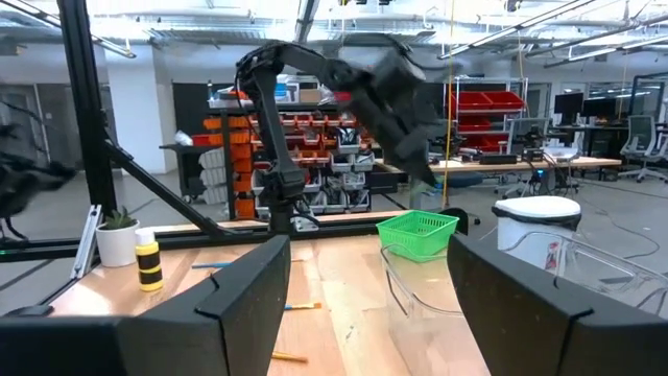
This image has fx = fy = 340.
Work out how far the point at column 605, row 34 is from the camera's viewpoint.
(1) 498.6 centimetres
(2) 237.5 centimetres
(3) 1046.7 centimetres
(1) 498.6 centimetres
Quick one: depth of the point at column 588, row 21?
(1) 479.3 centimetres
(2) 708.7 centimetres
(1) 479.3 centimetres
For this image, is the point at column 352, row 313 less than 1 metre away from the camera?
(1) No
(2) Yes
(2) Yes
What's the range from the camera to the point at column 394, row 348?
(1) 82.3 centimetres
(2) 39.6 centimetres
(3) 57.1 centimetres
(2) 39.6 centimetres
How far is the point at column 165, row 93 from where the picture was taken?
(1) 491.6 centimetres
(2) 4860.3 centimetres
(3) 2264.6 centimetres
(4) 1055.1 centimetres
(1) 491.6 centimetres
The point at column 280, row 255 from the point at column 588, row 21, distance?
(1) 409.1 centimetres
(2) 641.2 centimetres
(2) 641.2 centimetres
